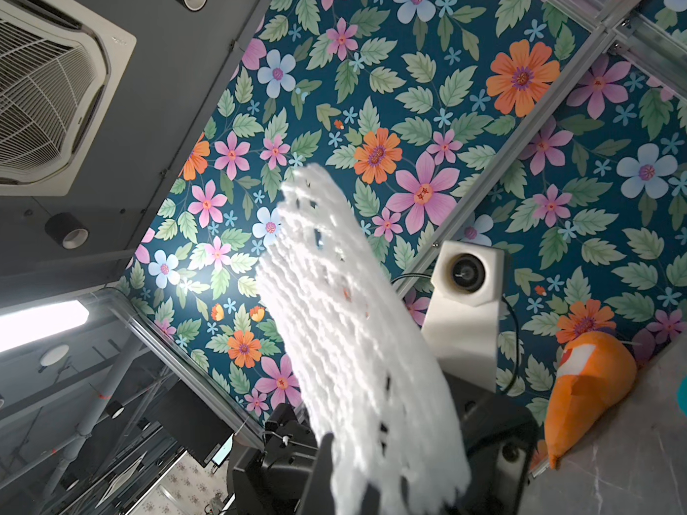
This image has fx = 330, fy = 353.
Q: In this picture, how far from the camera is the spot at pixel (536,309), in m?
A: Looks like 0.655 metres.
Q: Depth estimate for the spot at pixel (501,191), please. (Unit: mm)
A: 637 millimetres.
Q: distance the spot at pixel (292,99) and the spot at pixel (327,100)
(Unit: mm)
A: My estimate is 74 millimetres.
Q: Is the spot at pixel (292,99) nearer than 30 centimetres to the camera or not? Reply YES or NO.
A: NO
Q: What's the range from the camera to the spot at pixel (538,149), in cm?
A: Somewhere near 61.5 centimetres.
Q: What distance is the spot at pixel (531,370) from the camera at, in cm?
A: Its depth is about 67.2 centimetres.
